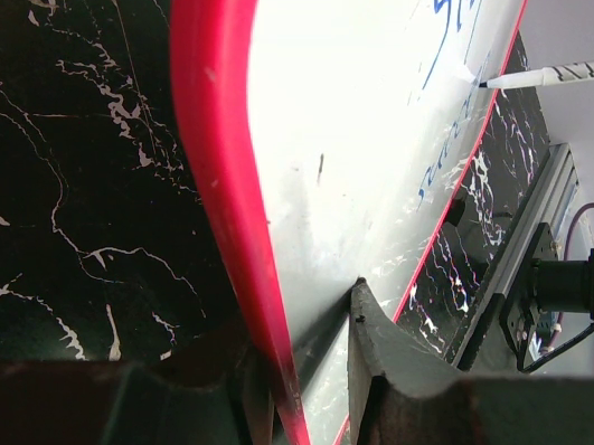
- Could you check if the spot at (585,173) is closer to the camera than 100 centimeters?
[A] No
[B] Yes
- [B]
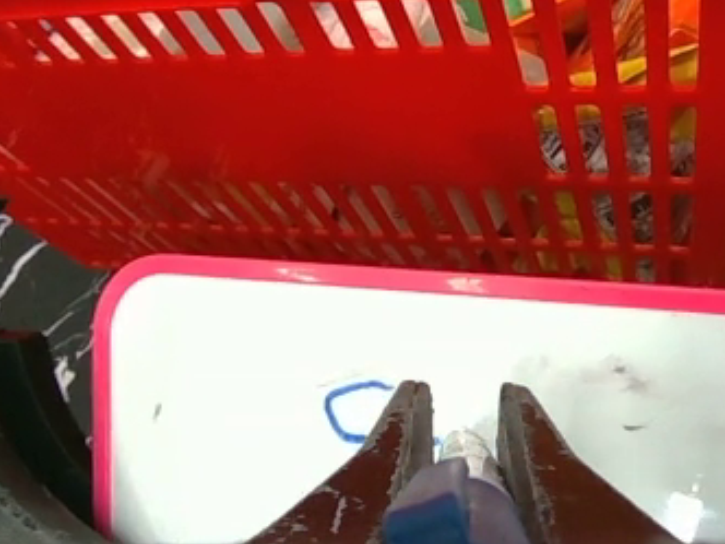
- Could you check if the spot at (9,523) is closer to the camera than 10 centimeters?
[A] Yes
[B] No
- [B]
